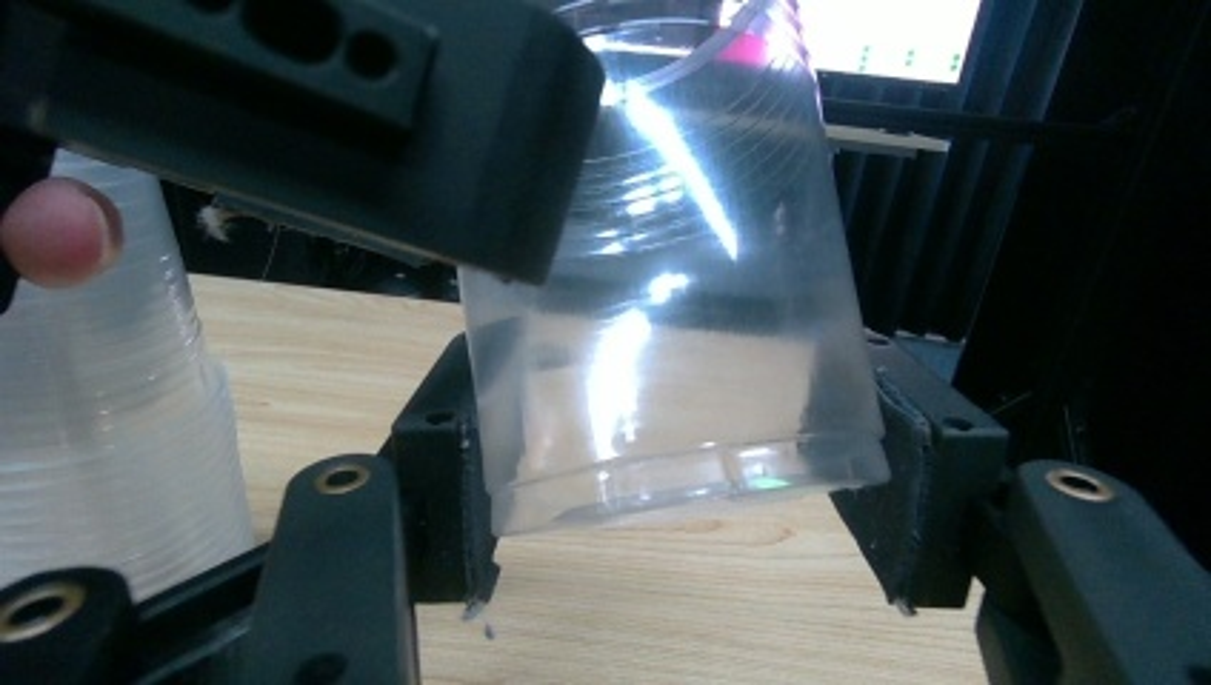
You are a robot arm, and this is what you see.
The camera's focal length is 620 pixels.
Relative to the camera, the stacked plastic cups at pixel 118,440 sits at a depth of 15.4 centimetres.
